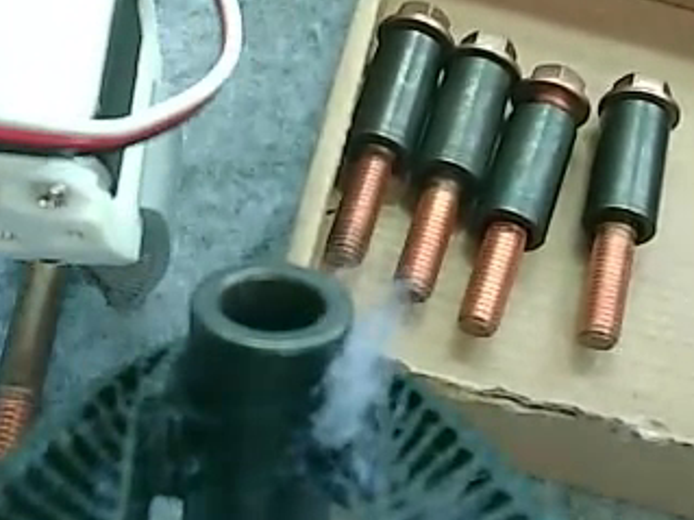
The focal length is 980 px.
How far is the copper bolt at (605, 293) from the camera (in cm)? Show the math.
Physical size ≈ 3.2 cm
Edge pixels: (598, 349), (616, 222)
Size in pixels = √((616 − 598)² + (349 − 222)²) = 128 px
Depth = focal length × physical size / size in pixels = 980 × 3.2 / 128 = 24.5 cm
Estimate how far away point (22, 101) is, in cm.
11.6
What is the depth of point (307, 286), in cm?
12.5
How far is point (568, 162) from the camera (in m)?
0.260
